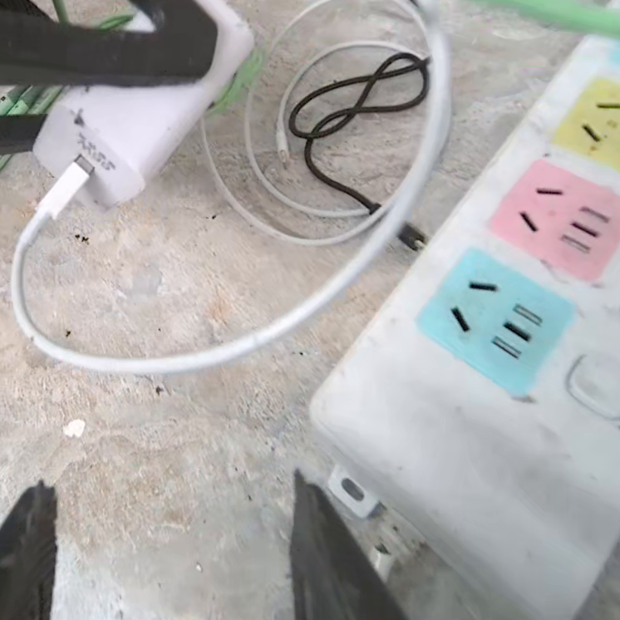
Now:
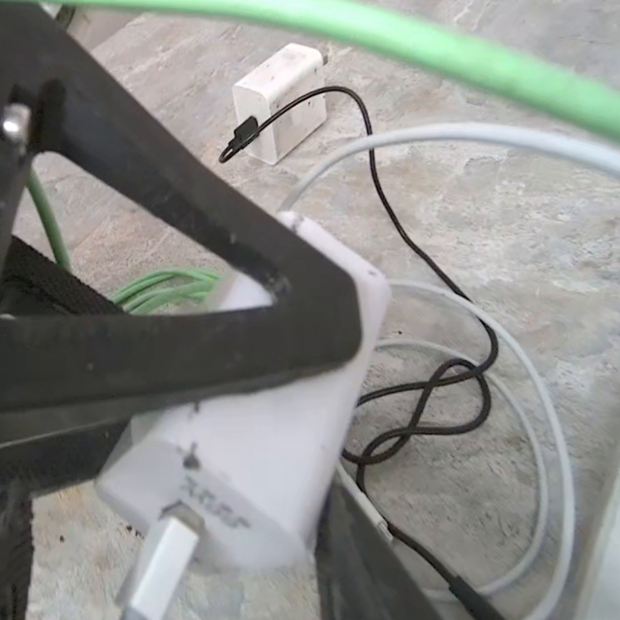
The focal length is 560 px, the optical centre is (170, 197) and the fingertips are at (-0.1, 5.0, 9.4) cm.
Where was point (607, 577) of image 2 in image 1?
[437, 249]
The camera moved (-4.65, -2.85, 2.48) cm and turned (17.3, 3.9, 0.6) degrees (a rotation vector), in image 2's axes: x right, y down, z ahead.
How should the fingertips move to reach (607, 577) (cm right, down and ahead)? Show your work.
Match in image 1: (437, 249)
Lens distortion: small
With the camera's turn undone = (437, 249) rotated by (-17.3, -3.9, -0.6) degrees = (411, 423)
Disparity in x = 411 - 607 = -196 px
Pixels from centre = 411 - 170 = 241 px
Depth = (focal length * move right - pixels from centre * move ahead) / disparity = (560 * (-4.65) - 241 * 2.48) / (-196) = (-2604 - 597.68) / (-196) = -3201.68 / (-196) = 16.3 cm
Right of the camera ≈ 12.8 cm
Down from the camera ≈ 10.3 cm
Offset = (right, down, depth) - fingertips = (12.8, 10.3, 16.3) - (-0.1, 5.0, 9.4) = (12.9, 5.3, 6.9) cm
Between the fingers? no
